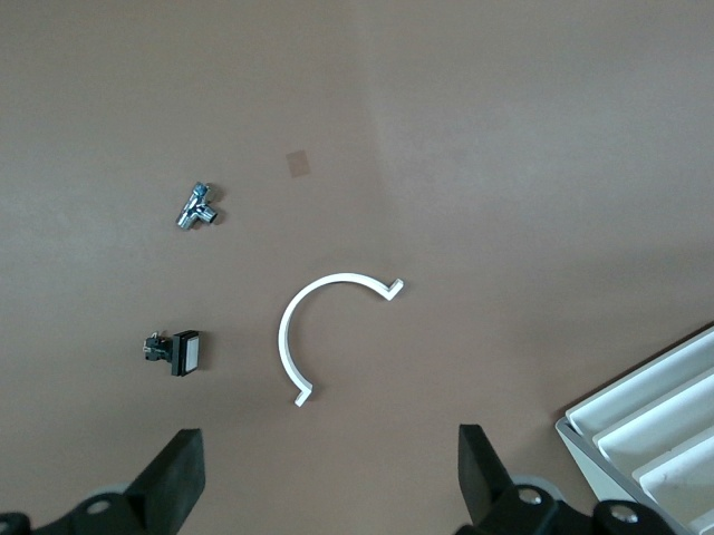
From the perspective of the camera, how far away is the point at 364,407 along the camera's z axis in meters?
0.55

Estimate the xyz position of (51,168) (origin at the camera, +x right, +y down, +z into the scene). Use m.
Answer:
(-0.375, -0.126, 0.520)

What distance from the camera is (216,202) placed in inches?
20.77

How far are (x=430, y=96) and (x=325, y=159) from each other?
0.489 feet

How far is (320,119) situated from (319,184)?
0.08m

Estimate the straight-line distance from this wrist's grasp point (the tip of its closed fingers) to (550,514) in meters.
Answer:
0.09

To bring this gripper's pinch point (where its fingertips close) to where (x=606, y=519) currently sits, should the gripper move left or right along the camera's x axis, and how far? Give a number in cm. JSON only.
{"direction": "right", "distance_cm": 6.4}

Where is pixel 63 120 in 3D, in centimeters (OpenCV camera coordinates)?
(-35.8, -18.3, 51.6)

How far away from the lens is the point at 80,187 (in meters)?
0.52

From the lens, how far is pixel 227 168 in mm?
525

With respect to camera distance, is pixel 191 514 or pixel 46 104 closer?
pixel 46 104

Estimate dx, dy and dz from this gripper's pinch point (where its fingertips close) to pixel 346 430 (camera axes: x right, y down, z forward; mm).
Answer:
(-8, 140, 388)

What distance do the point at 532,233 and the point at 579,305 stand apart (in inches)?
4.38

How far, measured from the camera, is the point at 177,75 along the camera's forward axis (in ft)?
1.69

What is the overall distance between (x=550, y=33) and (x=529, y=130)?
0.390 feet

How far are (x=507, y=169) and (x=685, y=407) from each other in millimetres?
332

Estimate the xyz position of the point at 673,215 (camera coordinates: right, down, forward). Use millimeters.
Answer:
(395, -72, 540)

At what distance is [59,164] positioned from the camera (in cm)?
52.0

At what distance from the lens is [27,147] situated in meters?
0.52

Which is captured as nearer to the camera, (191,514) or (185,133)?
(185,133)

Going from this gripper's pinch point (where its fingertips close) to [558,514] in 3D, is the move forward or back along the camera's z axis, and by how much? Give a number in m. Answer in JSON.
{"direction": "back", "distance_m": 0.065}

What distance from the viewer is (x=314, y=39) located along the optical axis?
20.32 inches

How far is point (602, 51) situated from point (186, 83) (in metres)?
0.51

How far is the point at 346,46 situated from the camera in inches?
20.38
